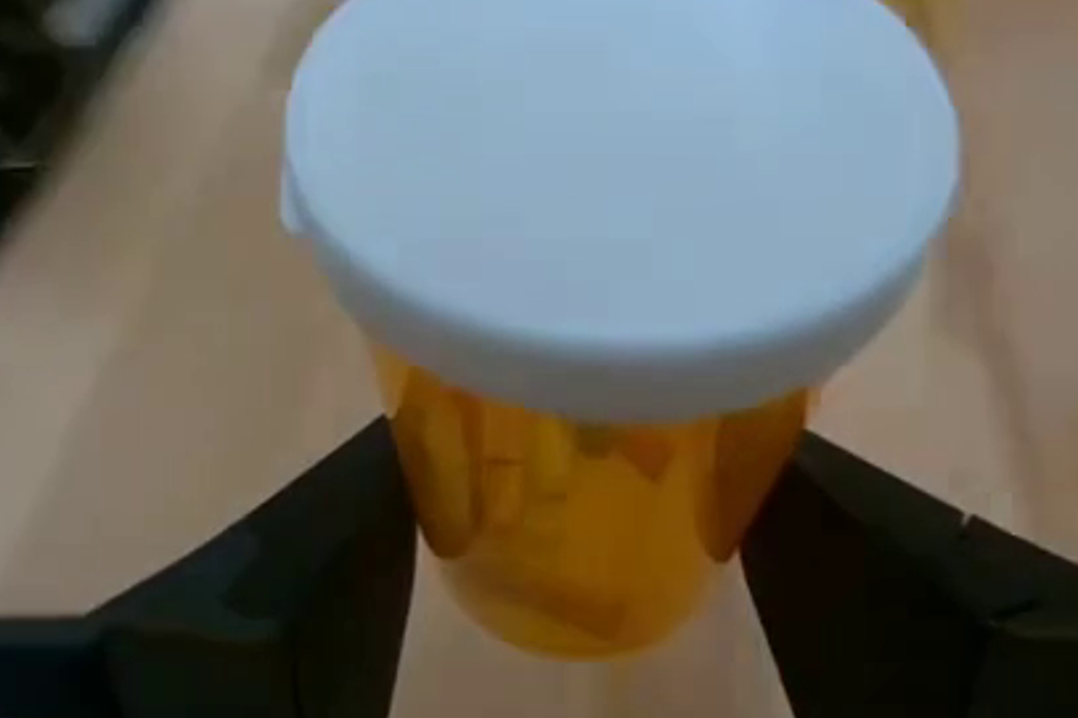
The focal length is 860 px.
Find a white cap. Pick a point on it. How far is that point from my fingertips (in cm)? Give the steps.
Where the fingertips would meet: at (569, 442), depth ≈ 10.9 cm
White cap: at (621, 173), depth ≈ 5.4 cm
Forward = object depth - fingertip depth = 5.4 - 10.9 = -5.5 cm
Right of the fingertips ≈ -0.2 cm
Down from the fingertips ≈ -2.6 cm
Distance = √(forward² + right² + down²) = √((-5.5)² + (-0.2)² + (-2.6)²) = 6.1 cm
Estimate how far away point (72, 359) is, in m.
0.190
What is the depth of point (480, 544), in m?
0.077
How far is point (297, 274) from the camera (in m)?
0.199
